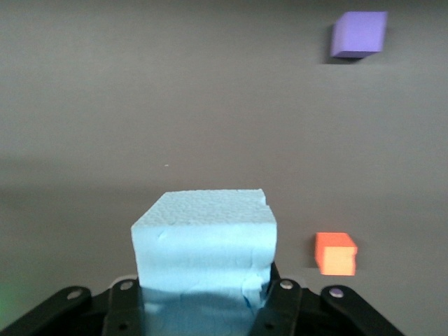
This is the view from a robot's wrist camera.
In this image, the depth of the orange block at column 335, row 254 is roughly 530 mm.
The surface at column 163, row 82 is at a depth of 542 mm.
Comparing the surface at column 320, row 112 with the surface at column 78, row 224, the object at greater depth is the surface at column 78, row 224.
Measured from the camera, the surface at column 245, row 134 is 551 mm away.
